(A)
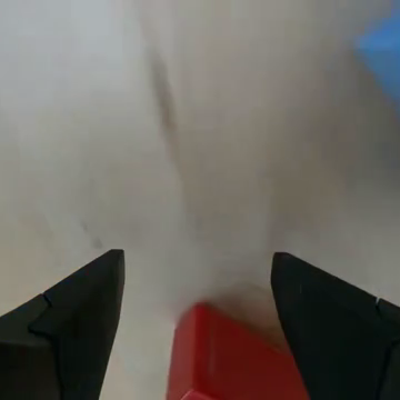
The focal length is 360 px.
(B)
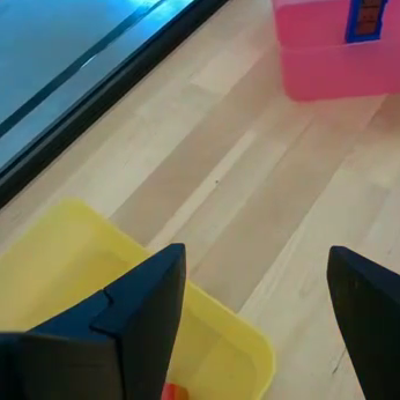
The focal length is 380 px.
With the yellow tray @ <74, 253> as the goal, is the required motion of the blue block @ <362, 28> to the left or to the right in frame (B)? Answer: Left
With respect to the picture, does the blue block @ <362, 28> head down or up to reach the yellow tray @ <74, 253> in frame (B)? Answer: Down
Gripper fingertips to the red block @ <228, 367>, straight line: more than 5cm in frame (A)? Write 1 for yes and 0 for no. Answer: 0
